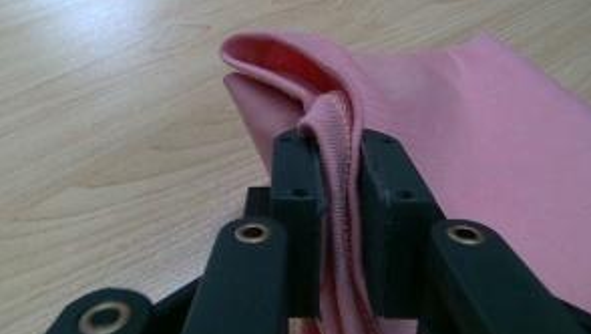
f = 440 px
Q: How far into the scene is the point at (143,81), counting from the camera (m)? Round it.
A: 0.19 metres
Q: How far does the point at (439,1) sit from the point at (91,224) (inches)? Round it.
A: 8 inches
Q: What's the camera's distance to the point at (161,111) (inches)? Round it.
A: 7 inches
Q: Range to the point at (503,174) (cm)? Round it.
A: 15 centimetres
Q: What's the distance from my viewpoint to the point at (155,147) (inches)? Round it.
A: 7 inches
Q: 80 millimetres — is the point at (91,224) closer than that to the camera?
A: nope
